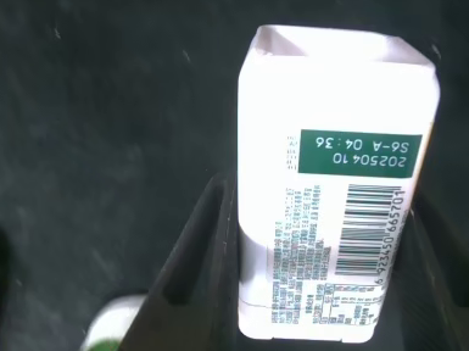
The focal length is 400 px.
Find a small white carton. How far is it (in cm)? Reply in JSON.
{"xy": [329, 159], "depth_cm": 9.3}
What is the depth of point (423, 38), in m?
0.111
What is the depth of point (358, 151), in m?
0.092
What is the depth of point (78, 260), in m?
0.165
